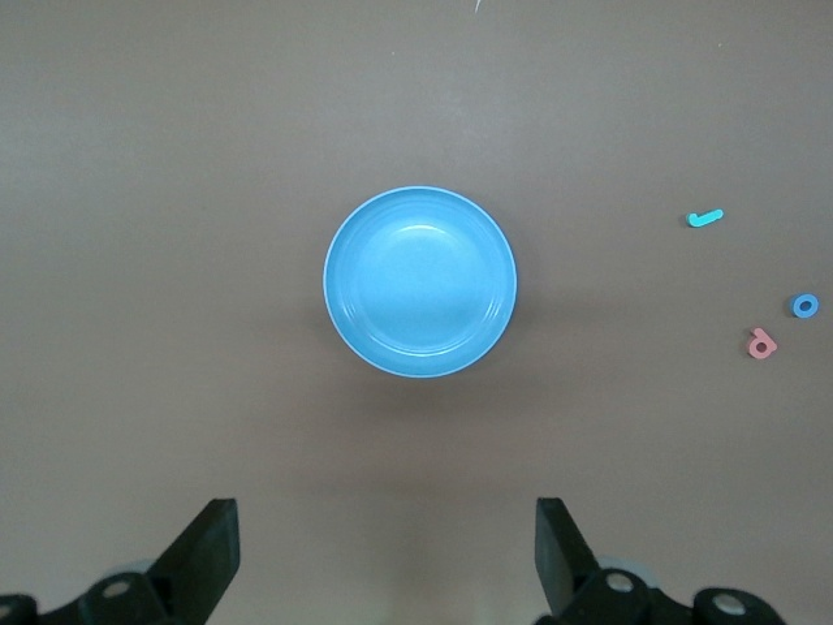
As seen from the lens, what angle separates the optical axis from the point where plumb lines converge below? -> 13°.
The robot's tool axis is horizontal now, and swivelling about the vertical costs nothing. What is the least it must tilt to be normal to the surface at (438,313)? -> 88°.
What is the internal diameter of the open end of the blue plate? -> 18.6 cm.
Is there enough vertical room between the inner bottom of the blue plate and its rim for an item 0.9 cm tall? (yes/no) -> Yes.
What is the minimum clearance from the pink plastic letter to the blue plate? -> 25.3 cm.
